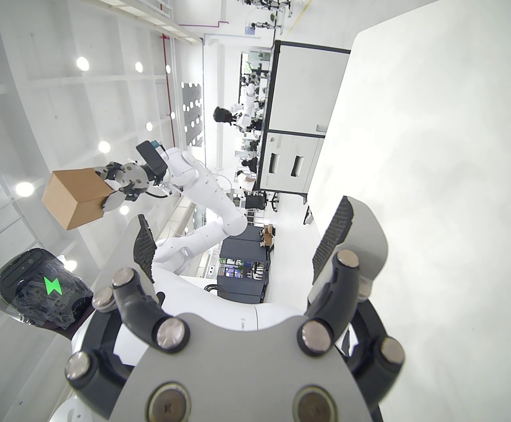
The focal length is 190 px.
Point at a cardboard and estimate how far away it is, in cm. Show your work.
Location: (73, 197)
Edges: (53, 171), (97, 218)
Size in pixels = √((97 − 53)² + (218 − 171)²) = 64 px
True size ≈ 11.8 cm
Depth = focal length × true size ÷ size in pixels = 190 × 11.8 ÷ 64 = 35.0 cm
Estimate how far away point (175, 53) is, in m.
5.051
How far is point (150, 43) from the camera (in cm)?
438.8
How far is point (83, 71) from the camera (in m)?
2.986
